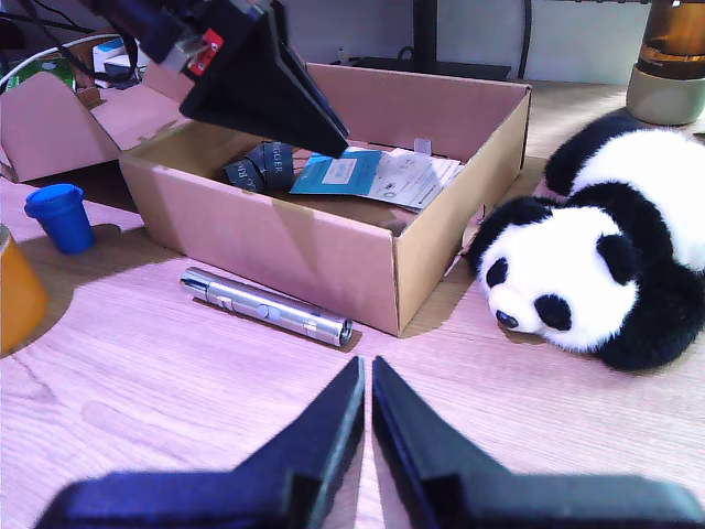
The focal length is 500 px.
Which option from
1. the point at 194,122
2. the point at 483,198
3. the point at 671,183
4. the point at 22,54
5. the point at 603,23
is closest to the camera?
the point at 671,183

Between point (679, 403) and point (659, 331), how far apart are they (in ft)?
0.109

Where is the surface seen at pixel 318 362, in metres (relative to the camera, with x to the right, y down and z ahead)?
(-0.021, 0.051, 0.263)

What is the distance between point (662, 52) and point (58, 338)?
1.632 feet

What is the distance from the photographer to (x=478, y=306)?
28.6 cm

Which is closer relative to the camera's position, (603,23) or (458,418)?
(458,418)

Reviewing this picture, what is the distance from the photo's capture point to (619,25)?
0.502 meters

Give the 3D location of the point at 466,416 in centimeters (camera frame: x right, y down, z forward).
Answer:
(4.9, 7.0, 23.1)

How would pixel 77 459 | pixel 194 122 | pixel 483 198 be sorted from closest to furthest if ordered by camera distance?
pixel 77 459
pixel 483 198
pixel 194 122

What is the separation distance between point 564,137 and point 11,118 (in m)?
0.452

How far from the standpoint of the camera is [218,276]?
0.299 m

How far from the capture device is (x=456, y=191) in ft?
0.917

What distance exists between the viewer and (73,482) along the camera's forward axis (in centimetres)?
22.4

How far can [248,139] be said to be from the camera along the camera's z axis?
413mm

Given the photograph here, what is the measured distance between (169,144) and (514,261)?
0.802ft

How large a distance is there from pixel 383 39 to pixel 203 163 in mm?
331

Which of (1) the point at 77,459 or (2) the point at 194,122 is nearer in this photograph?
(1) the point at 77,459

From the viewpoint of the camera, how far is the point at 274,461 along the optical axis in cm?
8.1

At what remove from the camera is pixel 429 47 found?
0.553 m

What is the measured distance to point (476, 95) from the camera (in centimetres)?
37.5

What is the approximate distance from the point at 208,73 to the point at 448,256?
165 mm

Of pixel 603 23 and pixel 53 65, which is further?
pixel 53 65

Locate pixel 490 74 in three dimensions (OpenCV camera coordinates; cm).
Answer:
(14.4, -20.8, 55.1)
